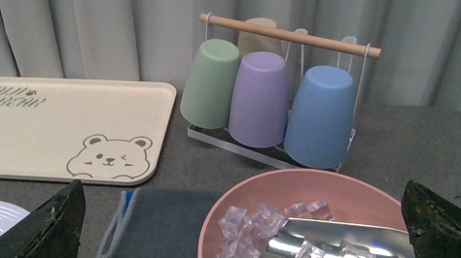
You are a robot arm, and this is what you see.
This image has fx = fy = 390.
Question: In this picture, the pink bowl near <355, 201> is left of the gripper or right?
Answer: right

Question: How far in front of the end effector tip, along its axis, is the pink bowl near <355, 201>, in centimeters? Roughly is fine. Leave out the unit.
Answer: 20

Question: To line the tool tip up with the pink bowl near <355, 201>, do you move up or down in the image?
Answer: down

